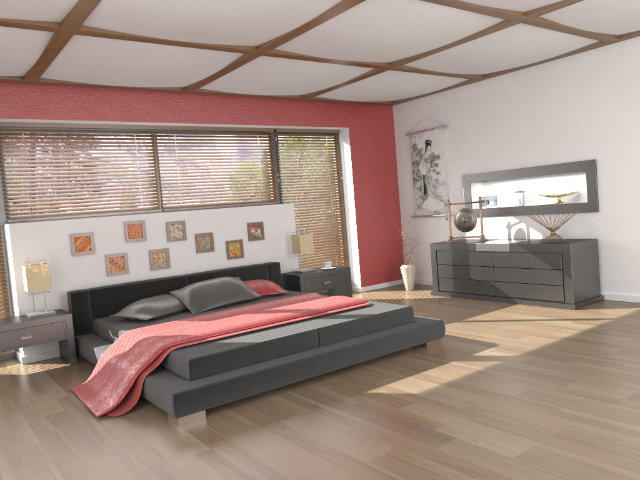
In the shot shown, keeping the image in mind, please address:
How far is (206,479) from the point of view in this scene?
7.81ft

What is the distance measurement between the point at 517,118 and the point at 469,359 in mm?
3237

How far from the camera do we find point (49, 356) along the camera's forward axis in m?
4.84

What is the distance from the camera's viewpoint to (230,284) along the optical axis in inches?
200

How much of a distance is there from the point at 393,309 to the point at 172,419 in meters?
1.84

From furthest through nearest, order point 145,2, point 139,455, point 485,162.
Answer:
point 485,162 > point 145,2 > point 139,455

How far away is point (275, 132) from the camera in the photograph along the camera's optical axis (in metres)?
6.61

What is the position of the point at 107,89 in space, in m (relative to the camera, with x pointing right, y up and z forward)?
(-2.01, 1.43, 5.25)

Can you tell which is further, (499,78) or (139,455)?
(499,78)

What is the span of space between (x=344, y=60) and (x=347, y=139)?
2.30 metres

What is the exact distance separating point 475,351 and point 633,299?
219 cm

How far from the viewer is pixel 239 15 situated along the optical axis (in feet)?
11.0

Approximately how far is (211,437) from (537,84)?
4838 mm

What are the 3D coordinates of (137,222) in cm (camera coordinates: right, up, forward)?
(-174, 17, 531)

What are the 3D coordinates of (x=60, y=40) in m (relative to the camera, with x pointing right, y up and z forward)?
(-1.72, 1.32, 3.67)

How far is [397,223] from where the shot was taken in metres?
7.51

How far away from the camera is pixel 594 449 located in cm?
236

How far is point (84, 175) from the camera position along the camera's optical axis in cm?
530

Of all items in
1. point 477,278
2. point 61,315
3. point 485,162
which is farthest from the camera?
point 485,162

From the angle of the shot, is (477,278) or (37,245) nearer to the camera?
(37,245)

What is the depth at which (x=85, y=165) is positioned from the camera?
536cm

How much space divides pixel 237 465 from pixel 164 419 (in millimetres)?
826

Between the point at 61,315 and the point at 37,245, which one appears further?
the point at 37,245
